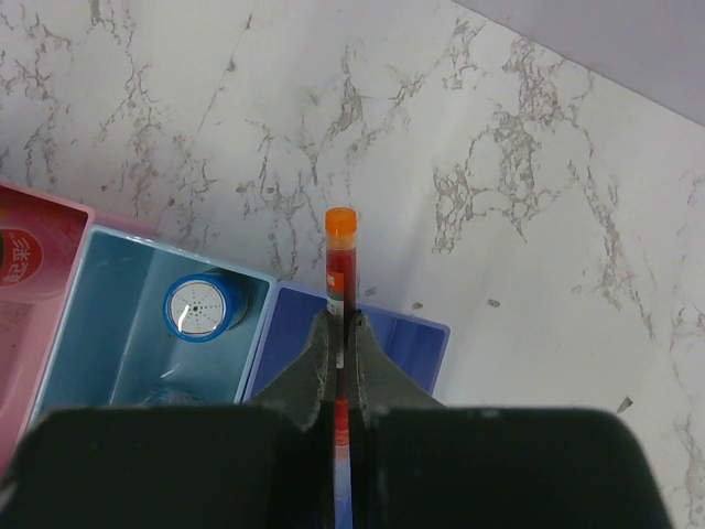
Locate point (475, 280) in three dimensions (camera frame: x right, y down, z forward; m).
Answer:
(0.073, 0.009, 0.251)

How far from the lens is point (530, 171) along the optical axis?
0.254m

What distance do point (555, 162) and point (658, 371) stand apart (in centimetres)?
14.3

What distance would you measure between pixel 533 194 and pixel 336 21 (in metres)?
0.152

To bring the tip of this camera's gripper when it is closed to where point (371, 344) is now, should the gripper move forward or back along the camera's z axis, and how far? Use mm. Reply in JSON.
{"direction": "back", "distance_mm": 35}

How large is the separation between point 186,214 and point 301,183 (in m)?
0.066

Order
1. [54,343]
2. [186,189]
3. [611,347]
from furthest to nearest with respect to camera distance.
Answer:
[611,347], [186,189], [54,343]

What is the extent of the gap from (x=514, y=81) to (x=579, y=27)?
0.044 m

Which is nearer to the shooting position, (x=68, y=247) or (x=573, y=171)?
(x=68, y=247)

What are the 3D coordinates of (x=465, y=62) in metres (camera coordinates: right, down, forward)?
(0.067, -0.119, 0.250)

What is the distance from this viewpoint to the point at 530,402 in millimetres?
254

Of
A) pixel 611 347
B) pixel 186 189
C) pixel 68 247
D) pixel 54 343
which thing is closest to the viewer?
pixel 54 343

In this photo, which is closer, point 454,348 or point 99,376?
point 99,376

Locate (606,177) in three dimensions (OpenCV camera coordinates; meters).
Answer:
(0.155, -0.053, 0.258)

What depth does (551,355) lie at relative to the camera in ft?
0.838

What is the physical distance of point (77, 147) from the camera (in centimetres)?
23.3

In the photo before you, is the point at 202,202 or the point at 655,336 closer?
the point at 202,202

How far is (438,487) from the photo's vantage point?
31 mm

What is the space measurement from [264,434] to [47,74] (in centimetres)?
27.9

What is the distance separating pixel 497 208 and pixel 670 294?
0.122 meters

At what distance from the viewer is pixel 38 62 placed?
0.758 ft

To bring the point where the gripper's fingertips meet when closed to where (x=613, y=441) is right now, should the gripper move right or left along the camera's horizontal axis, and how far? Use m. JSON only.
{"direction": "right", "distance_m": 0.022}

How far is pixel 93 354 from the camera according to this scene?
19.4cm

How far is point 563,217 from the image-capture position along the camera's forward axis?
256 mm

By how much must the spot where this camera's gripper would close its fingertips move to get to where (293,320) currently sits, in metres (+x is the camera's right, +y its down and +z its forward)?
(-0.030, 0.010, 0.091)

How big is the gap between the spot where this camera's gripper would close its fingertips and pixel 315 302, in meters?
0.094

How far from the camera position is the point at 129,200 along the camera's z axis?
0.771 ft
